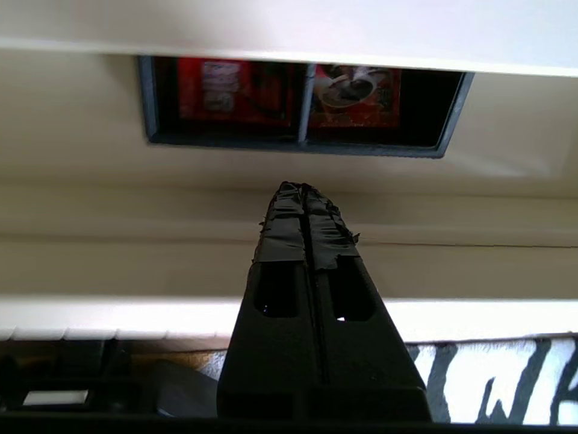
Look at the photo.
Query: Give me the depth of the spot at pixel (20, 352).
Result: Approximately 489 millimeters
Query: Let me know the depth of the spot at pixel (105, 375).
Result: Approximately 483 millimeters
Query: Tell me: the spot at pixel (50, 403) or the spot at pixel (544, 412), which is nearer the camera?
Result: The spot at pixel (50, 403)
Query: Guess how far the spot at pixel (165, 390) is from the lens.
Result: Approximately 472 millimeters
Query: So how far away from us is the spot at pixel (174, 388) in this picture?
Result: Approximately 481 millimeters
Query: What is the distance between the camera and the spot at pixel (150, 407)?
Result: Approximately 441 millimeters
